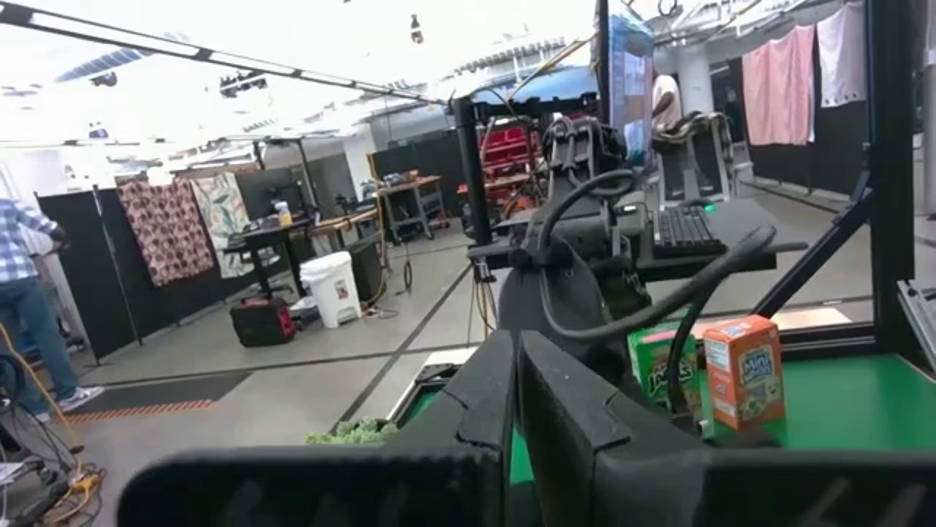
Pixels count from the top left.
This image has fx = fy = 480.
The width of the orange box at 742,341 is 81mm.
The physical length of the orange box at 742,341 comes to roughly 128mm.
